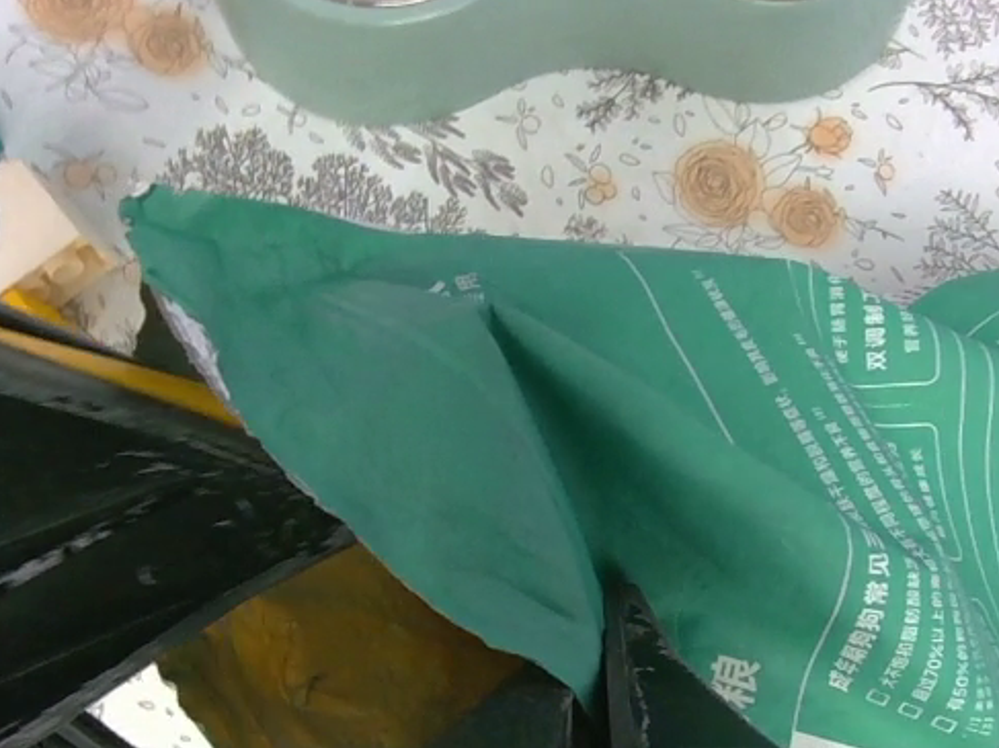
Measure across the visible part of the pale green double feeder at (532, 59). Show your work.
Real span ≈ 26.5 cm
Edges: (251, 59), (872, 59)
Span in pixels = 872 - 251 = 621 px
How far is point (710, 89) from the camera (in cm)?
38.6
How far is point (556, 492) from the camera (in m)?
0.123
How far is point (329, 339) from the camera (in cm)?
13.4
